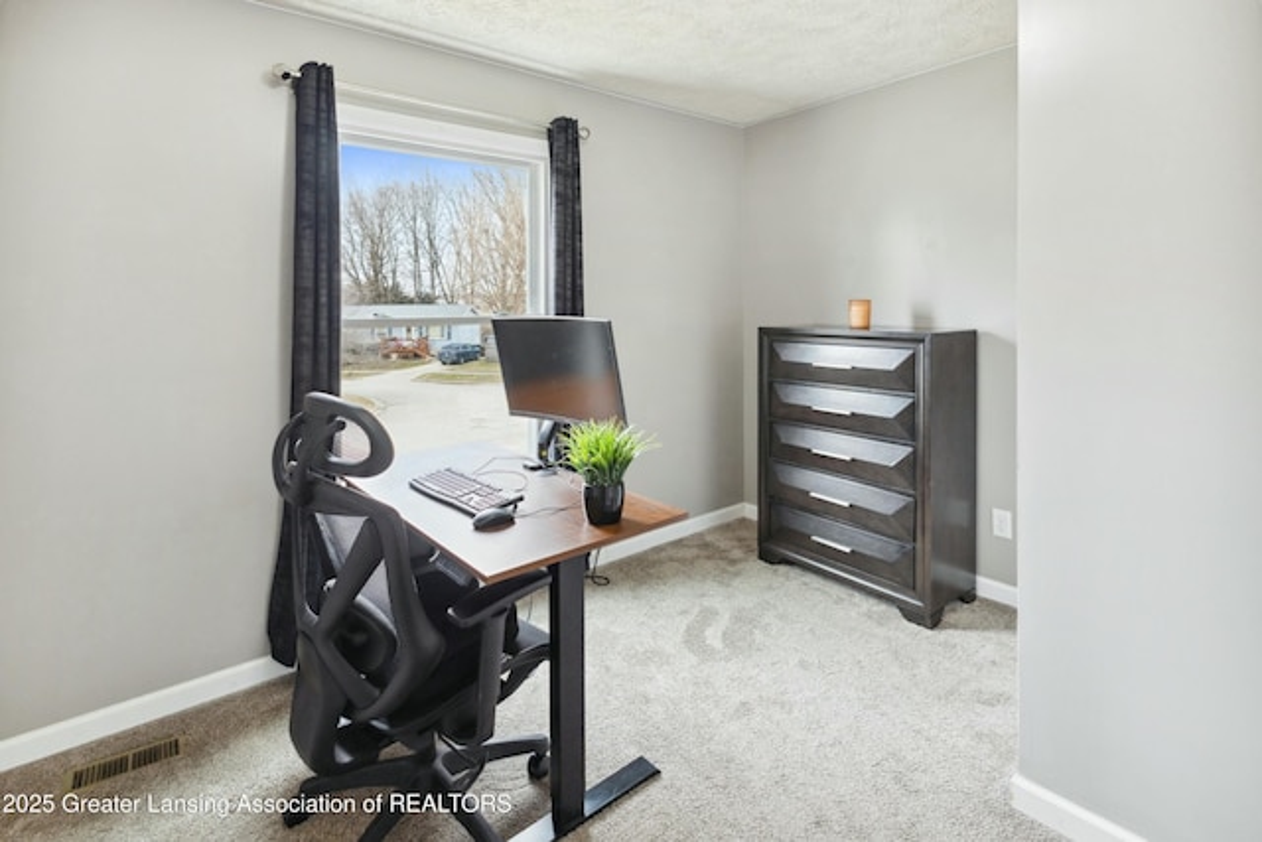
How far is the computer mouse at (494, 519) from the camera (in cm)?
171.3
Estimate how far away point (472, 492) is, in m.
1.97
